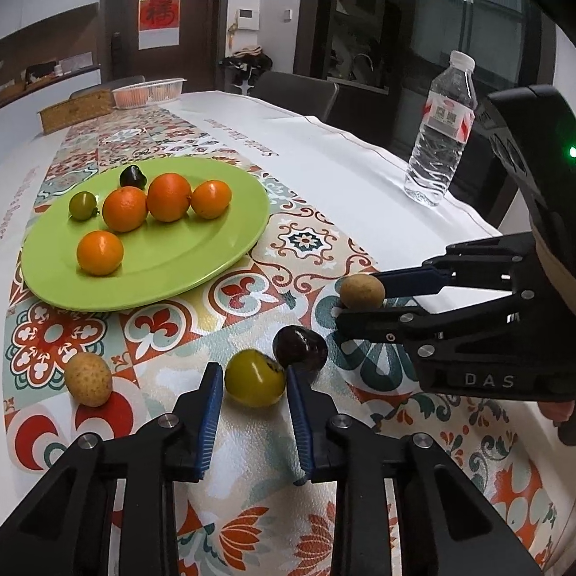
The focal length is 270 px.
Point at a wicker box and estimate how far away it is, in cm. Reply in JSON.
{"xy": [75, 111], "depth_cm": 57.5}
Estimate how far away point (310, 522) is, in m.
0.090
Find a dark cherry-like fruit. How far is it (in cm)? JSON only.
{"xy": [298, 351], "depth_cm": 12.0}
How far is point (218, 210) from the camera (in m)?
0.203
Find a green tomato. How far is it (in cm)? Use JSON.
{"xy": [82, 205], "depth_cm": 20.1}
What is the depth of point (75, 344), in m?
0.140
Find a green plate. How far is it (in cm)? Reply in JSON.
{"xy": [177, 262], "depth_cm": 17.1}
